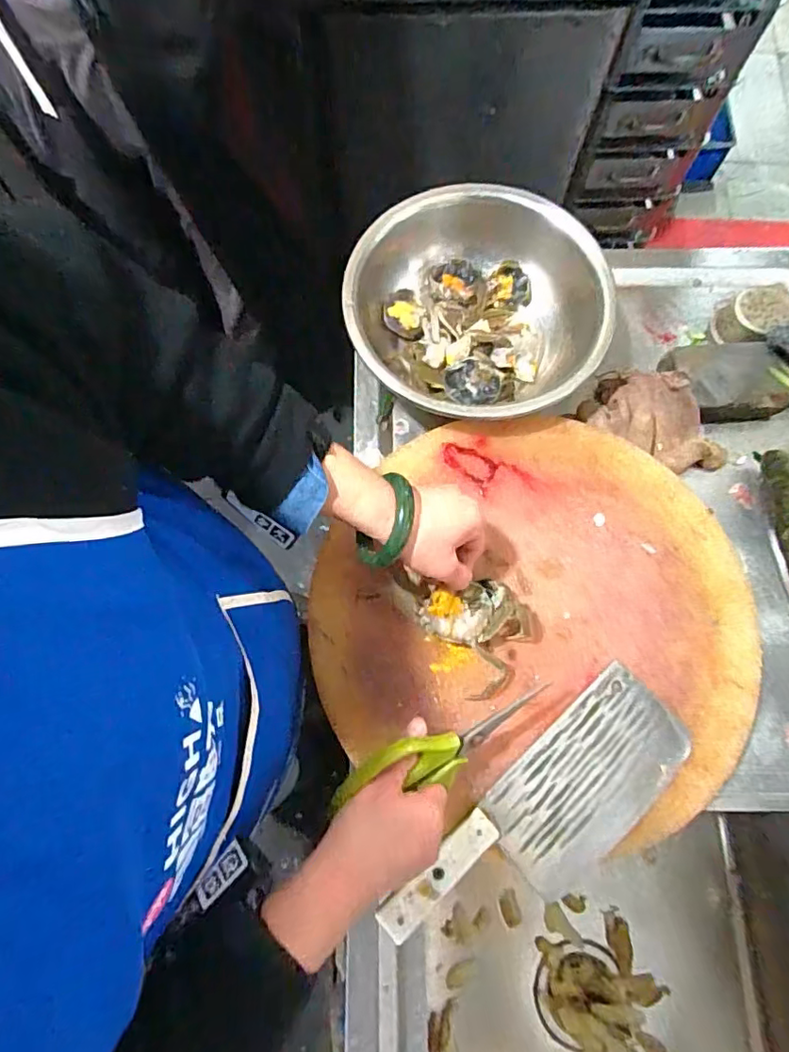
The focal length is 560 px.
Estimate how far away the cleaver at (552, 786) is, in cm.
46.7
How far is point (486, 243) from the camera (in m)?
0.582
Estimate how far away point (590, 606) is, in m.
0.499
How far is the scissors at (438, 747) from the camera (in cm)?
43.8
